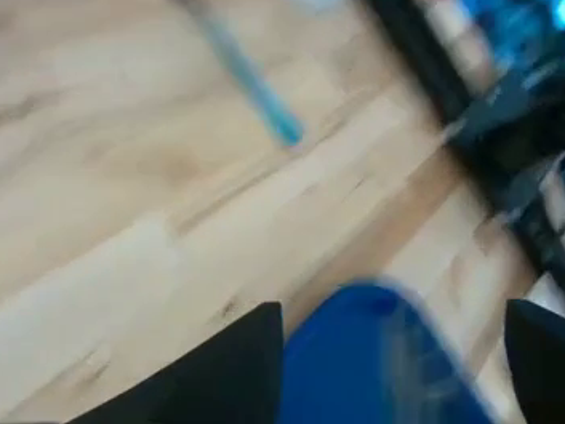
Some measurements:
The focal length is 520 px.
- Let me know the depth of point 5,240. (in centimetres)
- 27.0 centimetres
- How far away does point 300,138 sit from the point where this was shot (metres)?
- 0.407 metres
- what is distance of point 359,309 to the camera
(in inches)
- 14.8 inches
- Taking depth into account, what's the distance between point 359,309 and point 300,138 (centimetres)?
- 13.9 centimetres
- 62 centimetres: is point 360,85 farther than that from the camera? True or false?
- false
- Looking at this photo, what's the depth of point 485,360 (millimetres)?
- 442 millimetres
